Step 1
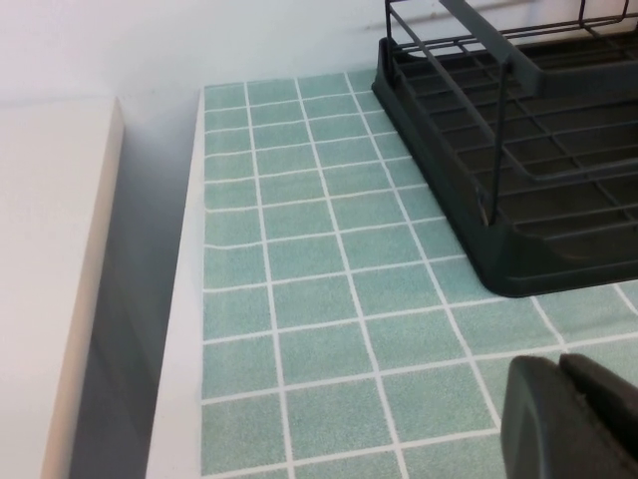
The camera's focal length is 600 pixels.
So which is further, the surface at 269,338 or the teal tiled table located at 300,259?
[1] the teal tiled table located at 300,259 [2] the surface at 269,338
[1]
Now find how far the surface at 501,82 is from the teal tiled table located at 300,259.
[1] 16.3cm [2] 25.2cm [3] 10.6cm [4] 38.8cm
[1]
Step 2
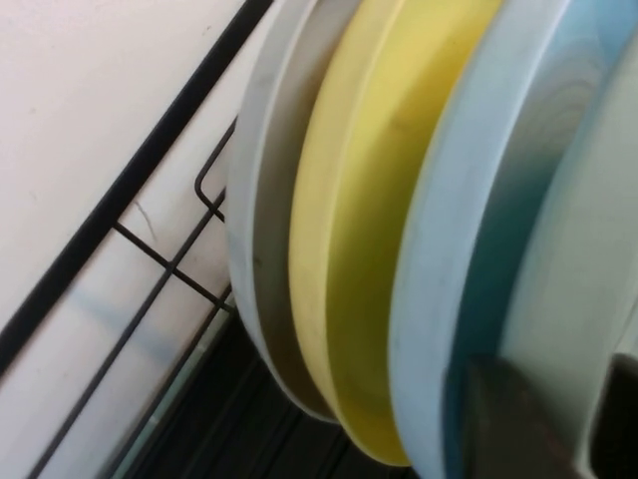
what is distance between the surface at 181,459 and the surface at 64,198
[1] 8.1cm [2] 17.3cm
[2]
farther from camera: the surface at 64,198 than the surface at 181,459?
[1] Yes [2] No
[2]
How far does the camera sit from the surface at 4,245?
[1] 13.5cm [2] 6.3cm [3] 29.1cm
[3]
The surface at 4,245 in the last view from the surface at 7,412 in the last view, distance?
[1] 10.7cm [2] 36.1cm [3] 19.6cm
[1]
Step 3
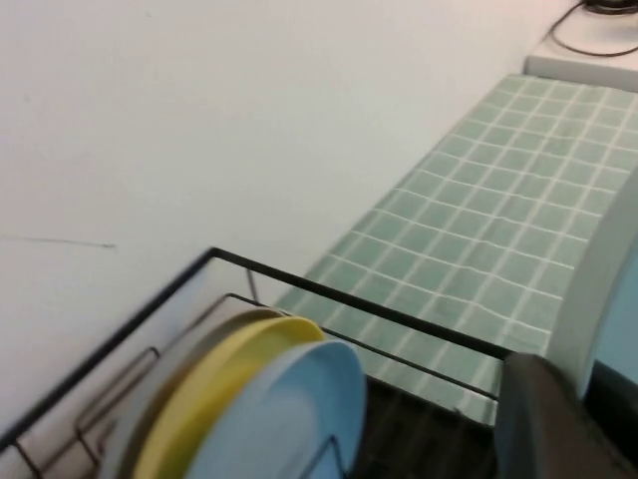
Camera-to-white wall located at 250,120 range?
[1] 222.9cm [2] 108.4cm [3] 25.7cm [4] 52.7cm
[4]
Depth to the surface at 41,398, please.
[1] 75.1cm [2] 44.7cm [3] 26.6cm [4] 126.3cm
[2]
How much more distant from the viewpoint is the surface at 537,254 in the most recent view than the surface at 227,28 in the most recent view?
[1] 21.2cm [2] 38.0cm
[1]
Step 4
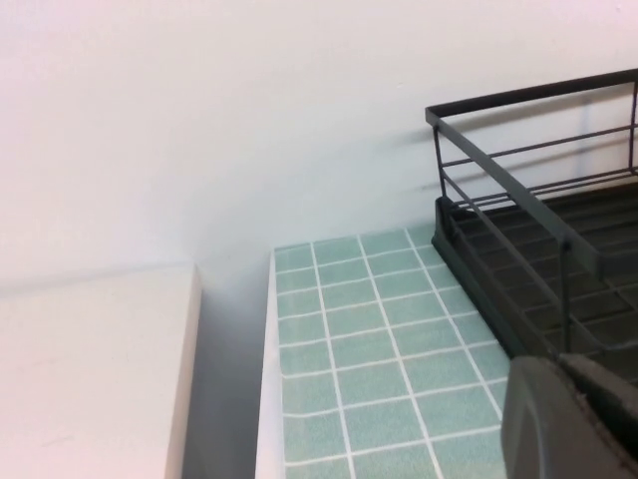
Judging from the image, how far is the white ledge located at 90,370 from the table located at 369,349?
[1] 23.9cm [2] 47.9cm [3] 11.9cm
[1]
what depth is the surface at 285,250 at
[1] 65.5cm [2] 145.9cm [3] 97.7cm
[1]
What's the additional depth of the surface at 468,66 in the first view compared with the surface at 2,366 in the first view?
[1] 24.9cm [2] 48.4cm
[1]
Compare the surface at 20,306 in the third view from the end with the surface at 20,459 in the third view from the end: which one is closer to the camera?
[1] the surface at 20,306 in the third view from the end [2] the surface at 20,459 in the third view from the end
[1]
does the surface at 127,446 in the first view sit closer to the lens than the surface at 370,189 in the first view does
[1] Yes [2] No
[2]
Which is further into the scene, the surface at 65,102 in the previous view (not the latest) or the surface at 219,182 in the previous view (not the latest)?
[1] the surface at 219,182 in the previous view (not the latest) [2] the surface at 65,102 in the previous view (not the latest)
[1]
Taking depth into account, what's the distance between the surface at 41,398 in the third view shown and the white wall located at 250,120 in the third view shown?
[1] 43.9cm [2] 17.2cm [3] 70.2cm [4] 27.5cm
[4]
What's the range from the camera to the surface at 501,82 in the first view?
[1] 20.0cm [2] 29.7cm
[2]
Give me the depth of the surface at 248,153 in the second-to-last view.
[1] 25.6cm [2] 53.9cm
[2]
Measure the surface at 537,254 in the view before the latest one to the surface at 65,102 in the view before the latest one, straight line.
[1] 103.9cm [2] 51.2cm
[2]
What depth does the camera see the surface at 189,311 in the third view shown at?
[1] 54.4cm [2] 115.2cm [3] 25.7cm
[1]
